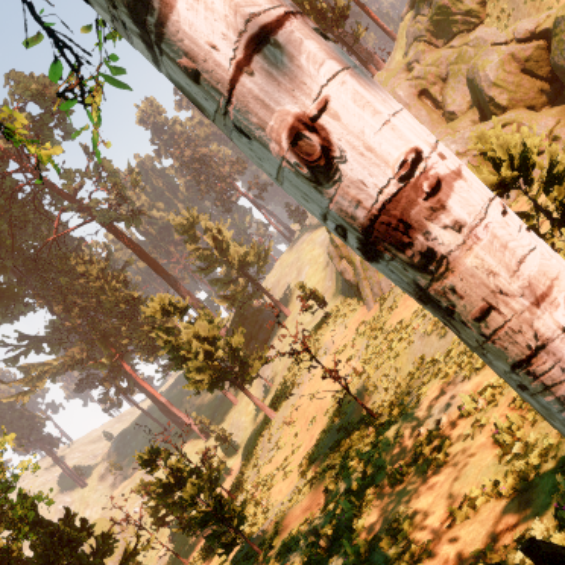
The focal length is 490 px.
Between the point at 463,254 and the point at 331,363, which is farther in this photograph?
the point at 331,363

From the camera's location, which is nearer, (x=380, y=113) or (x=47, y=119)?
(x=380, y=113)

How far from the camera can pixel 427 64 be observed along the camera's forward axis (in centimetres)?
3066

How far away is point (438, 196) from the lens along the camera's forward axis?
1683mm

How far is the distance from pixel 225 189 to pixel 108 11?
79.4m

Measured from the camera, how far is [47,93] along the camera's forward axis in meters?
58.1

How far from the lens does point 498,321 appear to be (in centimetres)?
171

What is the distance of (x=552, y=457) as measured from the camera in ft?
22.6

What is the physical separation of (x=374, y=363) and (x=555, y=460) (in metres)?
14.1

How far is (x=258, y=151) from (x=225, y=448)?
48056 millimetres

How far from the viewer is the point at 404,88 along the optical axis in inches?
1230

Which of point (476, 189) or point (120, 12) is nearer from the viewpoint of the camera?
point (476, 189)

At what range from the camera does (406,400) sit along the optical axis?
51.6ft

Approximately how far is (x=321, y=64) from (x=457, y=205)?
0.67 meters

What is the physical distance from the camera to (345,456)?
1621cm

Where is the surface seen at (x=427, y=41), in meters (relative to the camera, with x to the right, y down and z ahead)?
(9.33, -14.95, 31.53)

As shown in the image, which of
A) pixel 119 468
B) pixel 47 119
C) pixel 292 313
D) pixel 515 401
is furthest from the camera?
pixel 119 468

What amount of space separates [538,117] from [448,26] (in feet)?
45.0

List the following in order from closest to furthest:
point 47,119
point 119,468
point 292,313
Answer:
point 292,313
point 47,119
point 119,468

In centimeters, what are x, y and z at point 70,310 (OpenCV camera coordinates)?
(-2581, 397, 6441)

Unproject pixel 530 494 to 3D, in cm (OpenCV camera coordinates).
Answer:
(384, 328, 677)

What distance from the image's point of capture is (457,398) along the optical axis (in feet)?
41.4

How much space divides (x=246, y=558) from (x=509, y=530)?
13882mm
